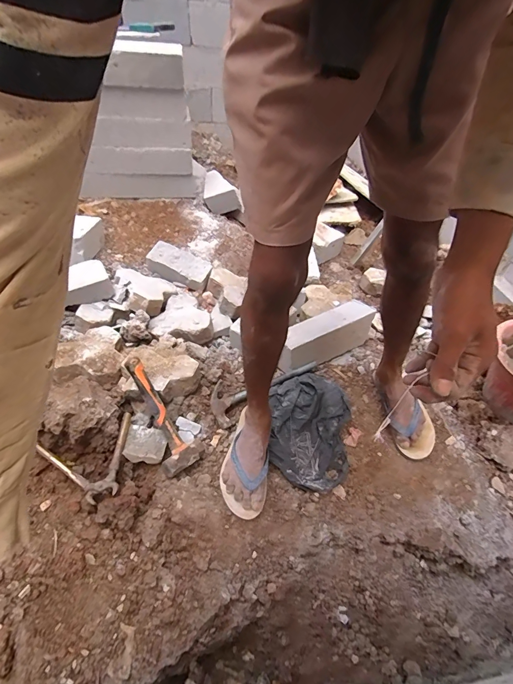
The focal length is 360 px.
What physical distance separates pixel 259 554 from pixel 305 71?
0.858 metres

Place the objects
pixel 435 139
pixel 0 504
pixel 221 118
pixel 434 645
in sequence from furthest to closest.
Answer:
pixel 221 118 > pixel 434 645 > pixel 435 139 > pixel 0 504

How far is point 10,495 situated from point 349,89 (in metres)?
0.535

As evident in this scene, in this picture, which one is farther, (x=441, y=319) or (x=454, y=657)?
(x=454, y=657)

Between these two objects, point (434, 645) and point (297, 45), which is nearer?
point (297, 45)

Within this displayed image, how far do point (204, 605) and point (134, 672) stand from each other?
15.6cm

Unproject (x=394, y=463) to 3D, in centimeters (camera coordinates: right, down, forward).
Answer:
(35.2, 30.8, 92.3)

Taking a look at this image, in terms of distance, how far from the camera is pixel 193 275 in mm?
1239

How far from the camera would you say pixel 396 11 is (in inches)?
15.91

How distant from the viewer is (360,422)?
96.2cm

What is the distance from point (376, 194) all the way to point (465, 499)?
0.746 meters

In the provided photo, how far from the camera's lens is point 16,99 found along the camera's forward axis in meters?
0.151

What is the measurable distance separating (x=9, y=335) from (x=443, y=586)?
105.6cm

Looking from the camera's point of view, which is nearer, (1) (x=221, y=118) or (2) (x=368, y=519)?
(2) (x=368, y=519)

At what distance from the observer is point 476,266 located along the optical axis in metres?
0.337

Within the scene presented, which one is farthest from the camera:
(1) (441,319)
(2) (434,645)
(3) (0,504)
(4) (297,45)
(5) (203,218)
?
(5) (203,218)

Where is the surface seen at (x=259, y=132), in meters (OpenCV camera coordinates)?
(0.003, -0.266, 0.461)

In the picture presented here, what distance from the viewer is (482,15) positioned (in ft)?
1.319

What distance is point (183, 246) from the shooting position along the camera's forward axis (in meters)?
1.337

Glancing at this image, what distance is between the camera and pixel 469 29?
412mm

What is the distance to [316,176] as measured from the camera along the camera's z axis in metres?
0.484

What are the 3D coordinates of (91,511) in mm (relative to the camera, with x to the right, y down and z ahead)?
(-339, 348, 744)

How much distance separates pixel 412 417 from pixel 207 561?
23.30 inches
